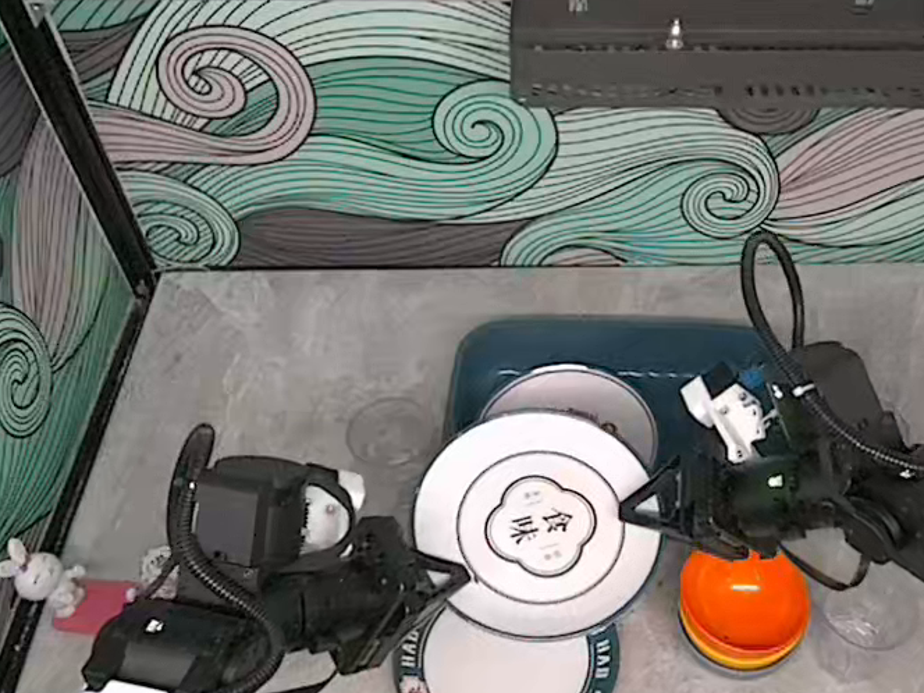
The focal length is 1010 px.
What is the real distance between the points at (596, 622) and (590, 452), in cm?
15.0
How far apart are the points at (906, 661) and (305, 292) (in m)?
0.791
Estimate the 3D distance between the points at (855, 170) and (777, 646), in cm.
59.8
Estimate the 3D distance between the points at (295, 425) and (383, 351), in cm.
13.7
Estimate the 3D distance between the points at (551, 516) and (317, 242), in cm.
59.6
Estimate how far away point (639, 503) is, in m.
0.794
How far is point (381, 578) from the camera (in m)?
0.681
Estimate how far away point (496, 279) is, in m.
1.254
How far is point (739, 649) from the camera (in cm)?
85.1
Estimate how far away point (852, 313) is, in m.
1.202
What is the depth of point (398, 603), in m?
0.673
